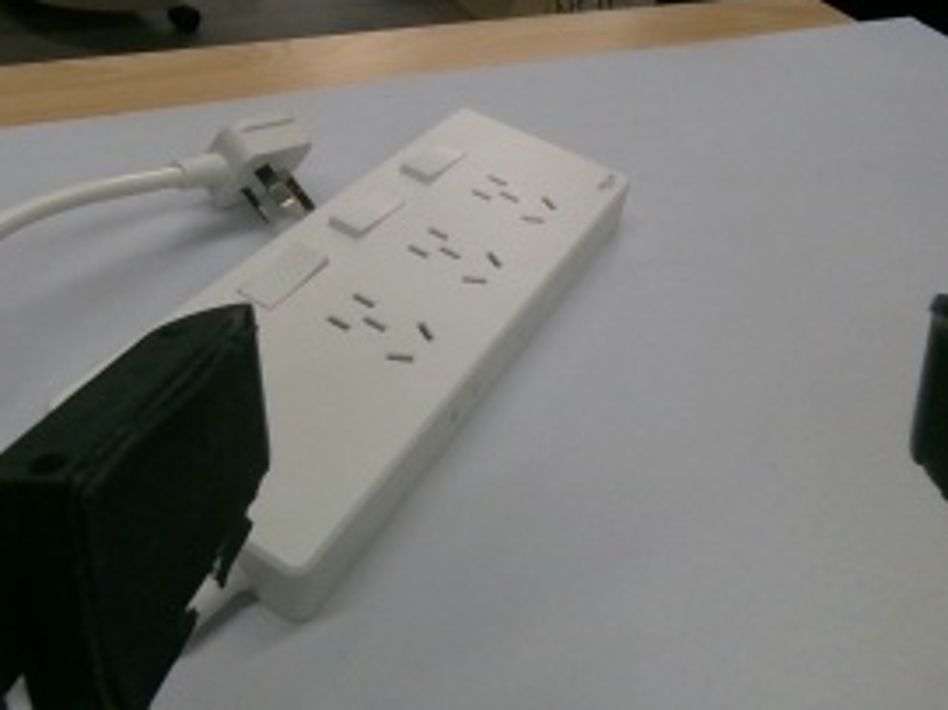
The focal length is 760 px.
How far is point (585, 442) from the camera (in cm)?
24.8
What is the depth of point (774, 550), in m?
0.23
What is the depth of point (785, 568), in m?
0.23
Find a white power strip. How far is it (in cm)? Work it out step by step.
Pixel: (404, 285)
Edge pixels: (259, 257), (464, 416)
Size in pixels = √((464 - 259)² + (416 - 257)²) = 259 px
Actual size ≈ 8.6 cm
Distance = focal length · actual size / size in pixels = 760 · 8.6 / 259 = 25.2 cm
